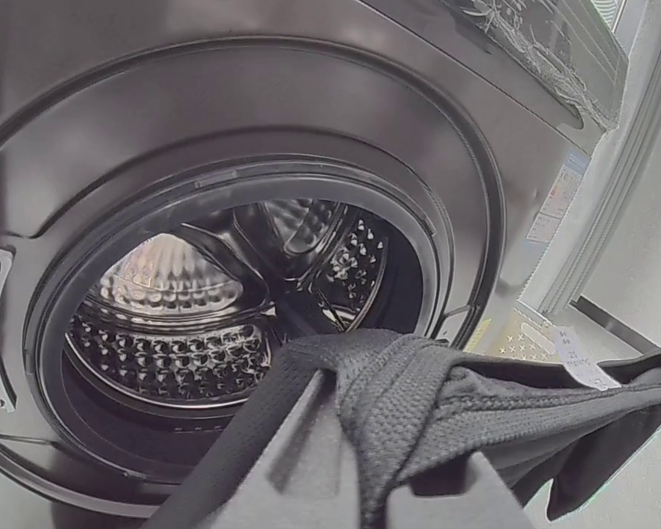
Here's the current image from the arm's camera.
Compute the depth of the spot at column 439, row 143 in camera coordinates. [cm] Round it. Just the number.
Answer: 26
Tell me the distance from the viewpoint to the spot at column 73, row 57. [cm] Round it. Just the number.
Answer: 13
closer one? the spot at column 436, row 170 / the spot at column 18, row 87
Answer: spot at column 18, row 87
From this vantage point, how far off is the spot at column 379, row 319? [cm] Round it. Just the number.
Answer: 43
